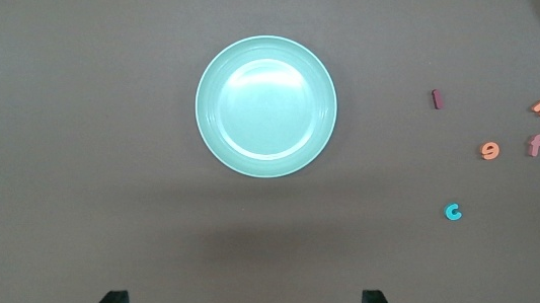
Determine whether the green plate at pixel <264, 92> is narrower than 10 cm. nope
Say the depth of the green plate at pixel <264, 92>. about 56.5 cm
